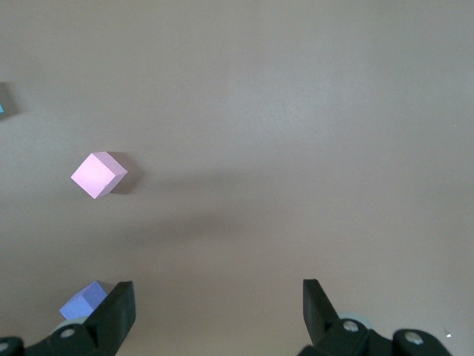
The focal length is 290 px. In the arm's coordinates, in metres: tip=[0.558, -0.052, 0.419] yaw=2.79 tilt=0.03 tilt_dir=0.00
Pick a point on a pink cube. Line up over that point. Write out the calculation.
Pink cube: pixel (99, 173)
Spot straight below the gripper: (238, 181)
Error right in the picture ~ -0.256 m
Error up in the picture ~ 0.024 m
Picture right, in the arm's axes = (cos(yaw), sin(yaw)) = (cos(2.79), sin(2.79)) = (-0.939, 0.344)
Picture up, in the arm's axes = (-sin(yaw), cos(yaw)) = (-0.344, -0.939)
Move = error right * picture right + error up * picture up = -0.256 * (-0.939, 0.344) + 0.024 * (-0.344, -0.939) = (0.232, -0.111) m
New position = tip + move = (0.558, -0.052) + (0.232, -0.111) = (0.790, -0.163) m
Length of the move = sqrt(0.232**2 + (-0.111)**2) = 0.257 m
Lined up before the move (within 0.02 m)? 0.257 >= 0.02, so no
